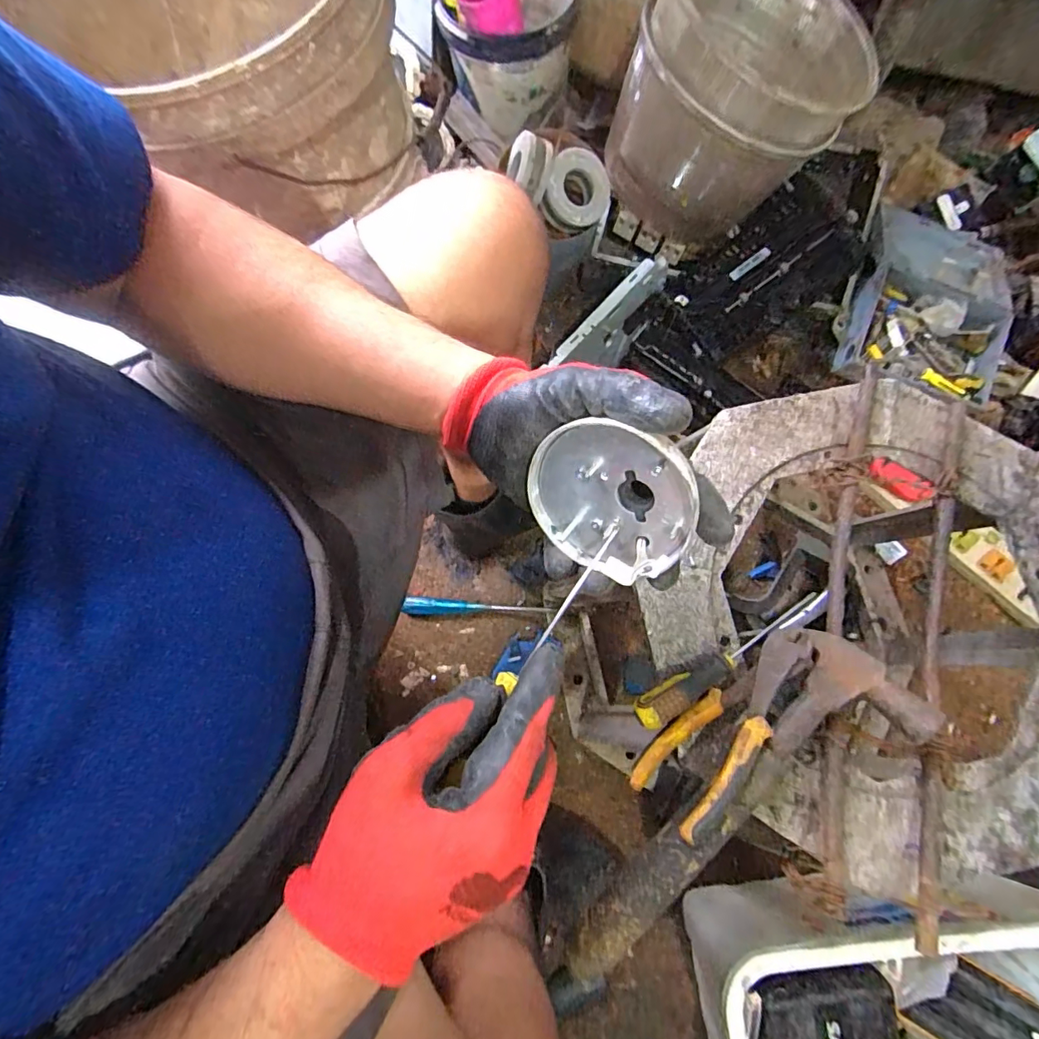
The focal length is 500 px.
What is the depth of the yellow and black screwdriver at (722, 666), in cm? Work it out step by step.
Opposite edges: (638, 721), (823, 591)
Actual span across the line of sight ≈ 17.8 cm
Apparent span = sqrt((823 - 638)^2 + (721 - 591)^2) = 226 px
Depth = focal length * actual span / apparent span = 500 * 17.8 / 226 = 39.4 cm
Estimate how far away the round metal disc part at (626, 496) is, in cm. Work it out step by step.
Opposite edges: (528, 502), (699, 502)
Actual span across the line of sight ≈ 9.4 cm
Apparent span = 699 - 528 = 171 px
Depth = focal length * actual span / apparent span = 500 * 9.4 / 171 = 27.5 cm
